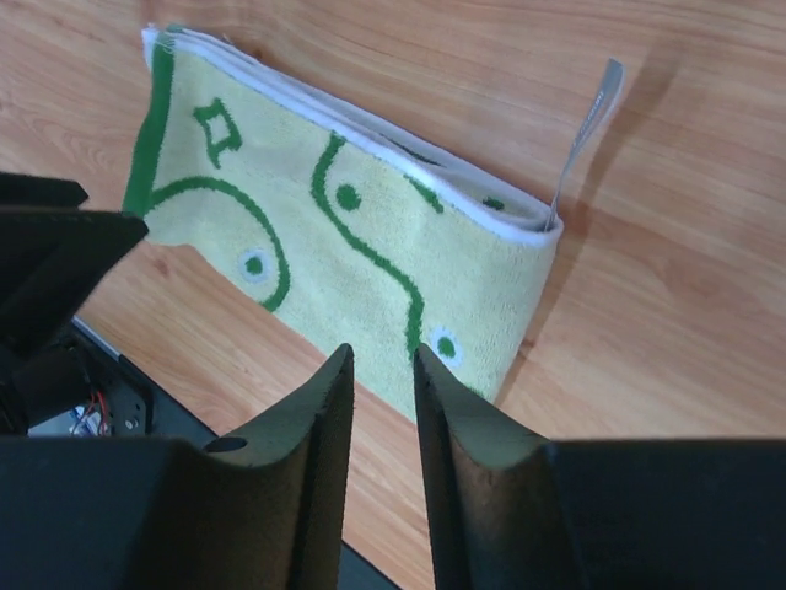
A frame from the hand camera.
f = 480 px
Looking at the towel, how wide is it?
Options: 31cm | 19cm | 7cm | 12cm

12cm

